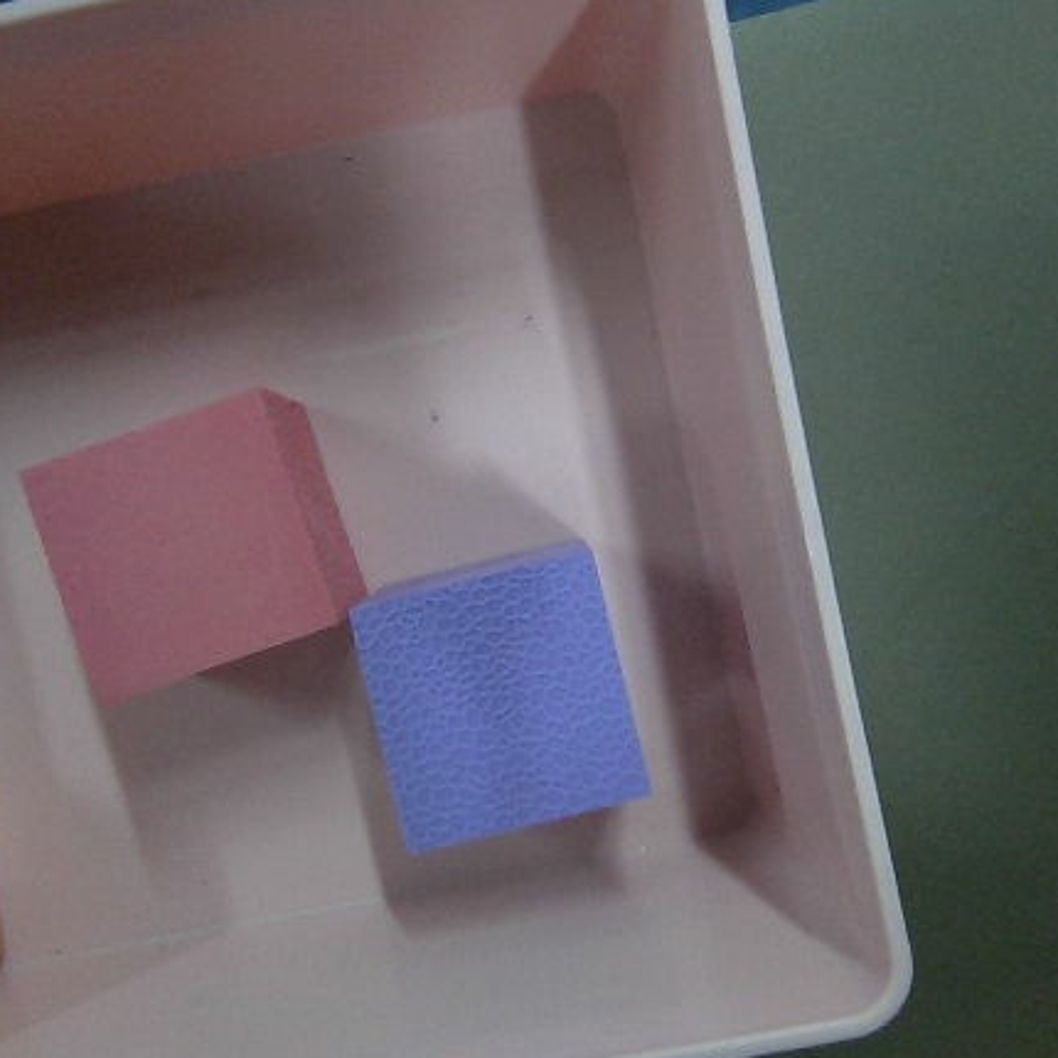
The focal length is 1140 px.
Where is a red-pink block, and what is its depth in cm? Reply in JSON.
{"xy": [198, 547], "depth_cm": 27.5}
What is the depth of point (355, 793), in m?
0.337
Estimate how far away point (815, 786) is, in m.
0.265
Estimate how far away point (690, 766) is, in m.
0.334
